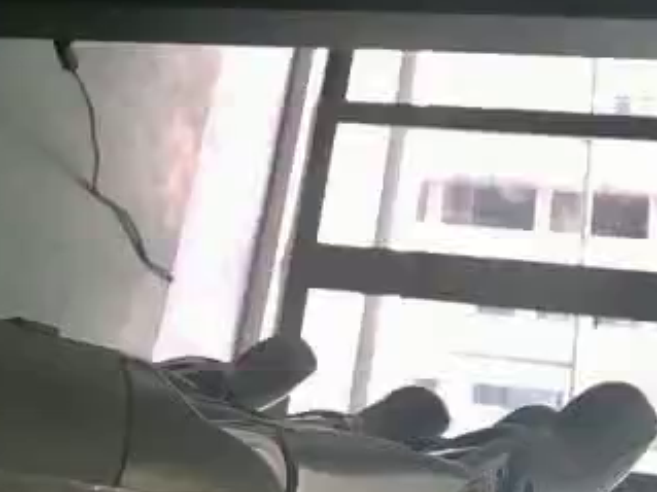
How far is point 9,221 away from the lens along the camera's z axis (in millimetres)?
559

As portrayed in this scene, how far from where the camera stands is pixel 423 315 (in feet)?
9.63

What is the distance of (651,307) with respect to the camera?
2716 millimetres

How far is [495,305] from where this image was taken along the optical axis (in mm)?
2865

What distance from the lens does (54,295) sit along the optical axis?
0.63 m

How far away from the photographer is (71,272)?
2.113 feet

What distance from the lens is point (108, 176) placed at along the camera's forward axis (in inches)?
26.65

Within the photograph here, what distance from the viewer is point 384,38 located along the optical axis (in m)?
0.41
